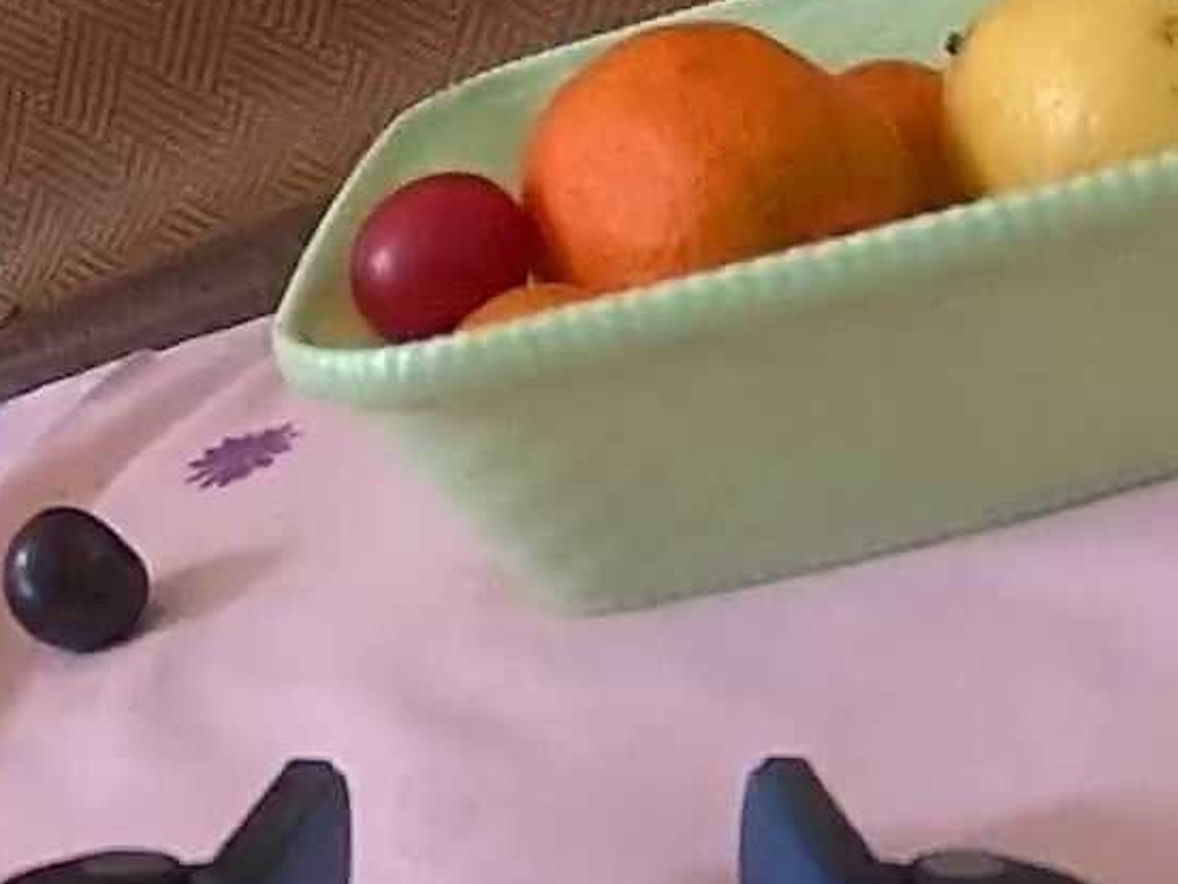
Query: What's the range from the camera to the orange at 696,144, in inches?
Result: About 9.2in
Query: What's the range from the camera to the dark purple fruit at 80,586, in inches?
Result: About 10.7in
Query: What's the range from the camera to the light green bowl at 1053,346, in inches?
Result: About 7.9in
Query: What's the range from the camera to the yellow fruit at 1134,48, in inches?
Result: About 8.6in
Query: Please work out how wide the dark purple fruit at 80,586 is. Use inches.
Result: About 1.1in
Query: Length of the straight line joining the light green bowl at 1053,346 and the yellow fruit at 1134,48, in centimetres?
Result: About 5.3cm
